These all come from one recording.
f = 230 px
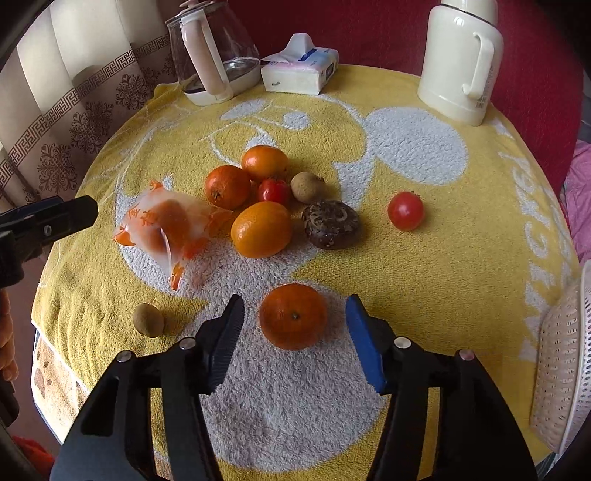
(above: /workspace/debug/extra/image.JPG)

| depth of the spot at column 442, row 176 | 0.189 metres |
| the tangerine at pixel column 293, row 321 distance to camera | 0.116 metres |
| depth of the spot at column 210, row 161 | 0.238 metres |
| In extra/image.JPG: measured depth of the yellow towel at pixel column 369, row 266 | 0.158 metres |
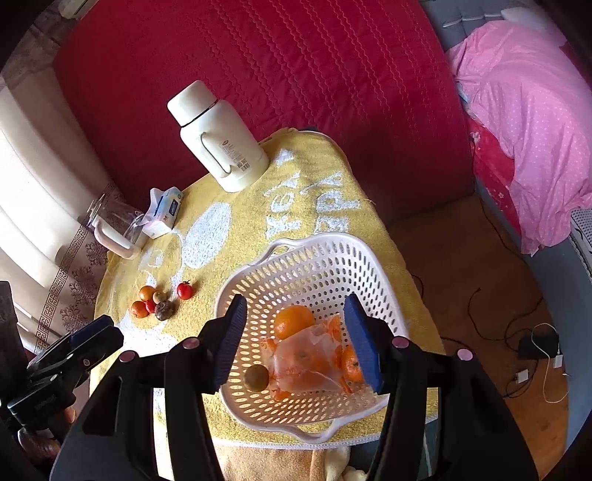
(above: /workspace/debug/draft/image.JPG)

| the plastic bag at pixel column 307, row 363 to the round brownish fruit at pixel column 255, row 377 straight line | 0.053 metres |
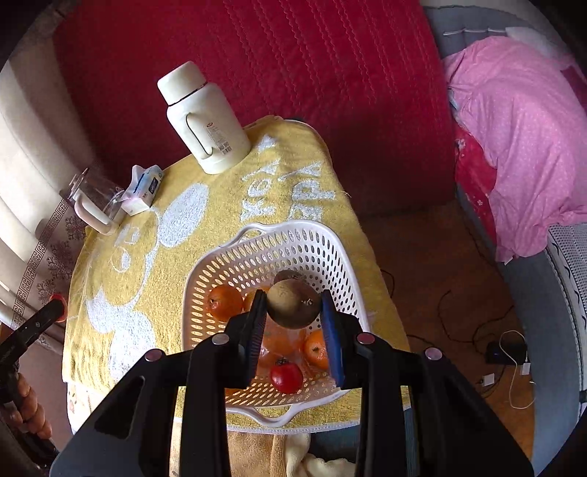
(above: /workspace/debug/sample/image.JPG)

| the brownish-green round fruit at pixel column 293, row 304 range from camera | 0.110 metres |
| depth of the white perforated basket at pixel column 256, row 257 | 0.242 metres |
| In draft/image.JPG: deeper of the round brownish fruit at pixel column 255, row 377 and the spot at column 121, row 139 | the spot at column 121, row 139 |
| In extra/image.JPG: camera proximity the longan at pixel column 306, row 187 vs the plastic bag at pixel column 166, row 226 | the plastic bag |
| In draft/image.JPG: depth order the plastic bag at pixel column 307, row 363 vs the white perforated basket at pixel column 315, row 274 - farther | the white perforated basket |
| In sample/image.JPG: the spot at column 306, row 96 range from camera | 0.763 metres |
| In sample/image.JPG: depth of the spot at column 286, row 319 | 0.111 metres |
